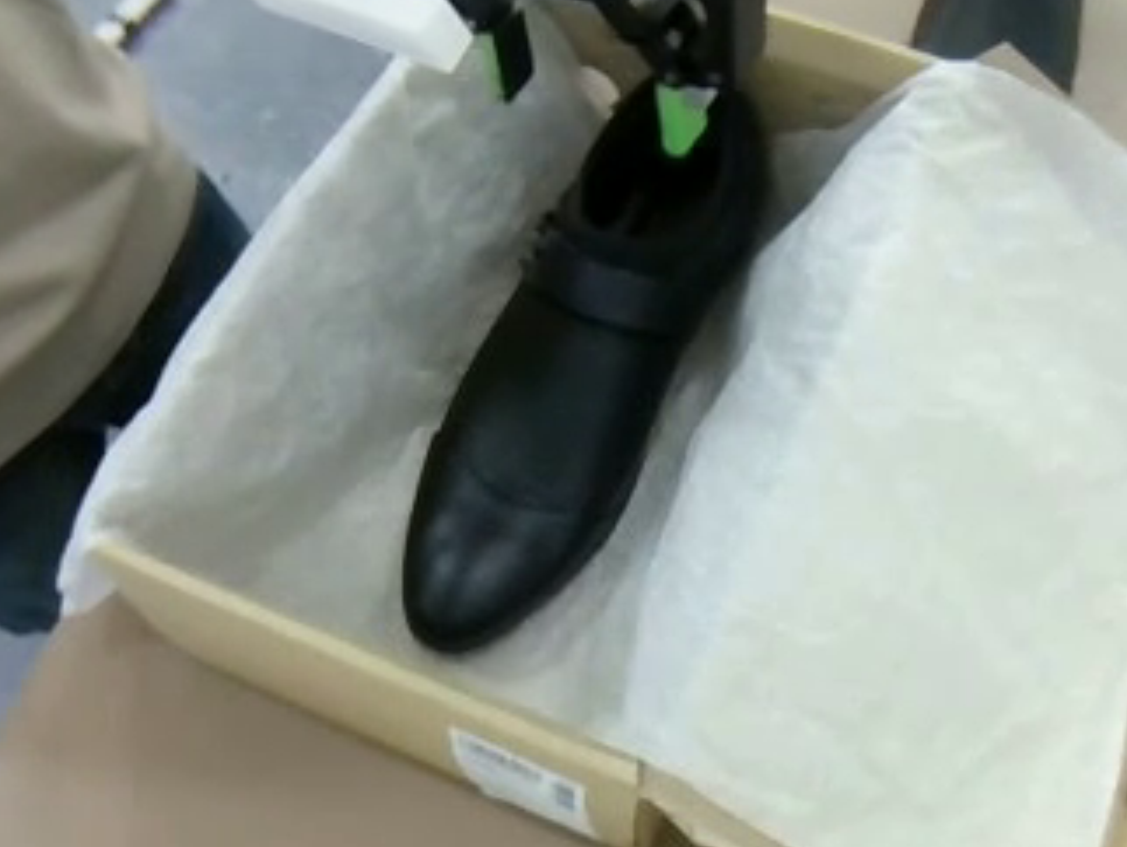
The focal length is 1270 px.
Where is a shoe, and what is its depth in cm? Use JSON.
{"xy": [547, 428], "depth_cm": 50.1}
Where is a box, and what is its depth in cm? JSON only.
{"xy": [523, 761], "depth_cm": 41.1}
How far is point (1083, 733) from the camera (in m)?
0.477
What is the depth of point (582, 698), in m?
0.514
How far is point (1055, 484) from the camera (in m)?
0.478
